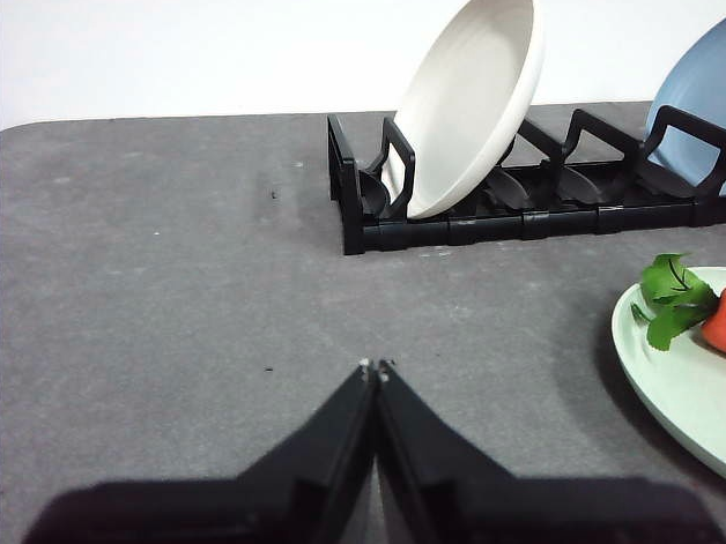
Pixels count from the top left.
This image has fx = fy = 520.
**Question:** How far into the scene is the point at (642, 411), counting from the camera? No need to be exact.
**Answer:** 280 mm

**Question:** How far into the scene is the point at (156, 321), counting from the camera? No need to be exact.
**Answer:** 344 mm

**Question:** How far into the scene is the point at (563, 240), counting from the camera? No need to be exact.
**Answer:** 438 mm

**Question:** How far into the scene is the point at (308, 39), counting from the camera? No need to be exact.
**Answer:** 701 mm

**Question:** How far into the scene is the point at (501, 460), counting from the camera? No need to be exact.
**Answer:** 255 mm

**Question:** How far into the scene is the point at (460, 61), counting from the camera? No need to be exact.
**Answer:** 463 mm

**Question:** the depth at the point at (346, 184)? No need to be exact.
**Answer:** 399 mm

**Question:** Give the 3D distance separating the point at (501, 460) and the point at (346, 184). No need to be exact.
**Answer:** 229 mm

